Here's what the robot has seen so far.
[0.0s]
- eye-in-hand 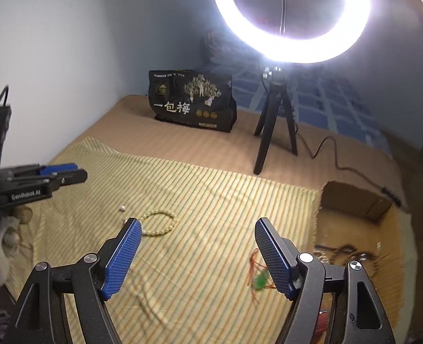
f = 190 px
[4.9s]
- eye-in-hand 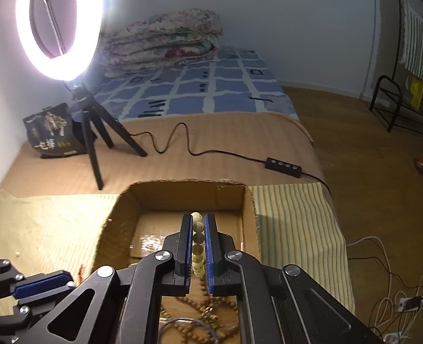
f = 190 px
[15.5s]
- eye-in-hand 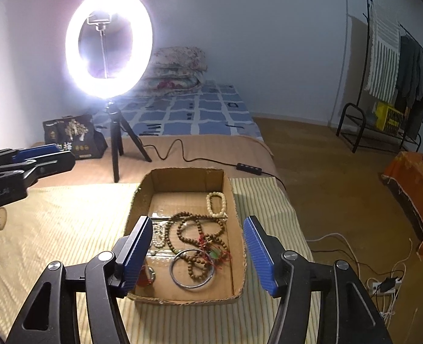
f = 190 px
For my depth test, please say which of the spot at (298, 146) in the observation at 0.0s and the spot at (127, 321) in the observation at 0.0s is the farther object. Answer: The spot at (298, 146) in the observation at 0.0s
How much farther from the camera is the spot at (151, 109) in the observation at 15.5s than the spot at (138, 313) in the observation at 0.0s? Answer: 727 millimeters
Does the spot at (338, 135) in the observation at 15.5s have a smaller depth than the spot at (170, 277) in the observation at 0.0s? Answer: No
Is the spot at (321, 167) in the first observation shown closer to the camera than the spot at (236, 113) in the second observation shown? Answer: Yes
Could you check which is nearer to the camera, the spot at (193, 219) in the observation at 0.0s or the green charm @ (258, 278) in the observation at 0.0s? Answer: The green charm @ (258, 278) in the observation at 0.0s
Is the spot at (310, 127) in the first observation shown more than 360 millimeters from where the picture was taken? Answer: Yes
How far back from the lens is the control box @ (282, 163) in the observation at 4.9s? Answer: Roughly 325 millimeters
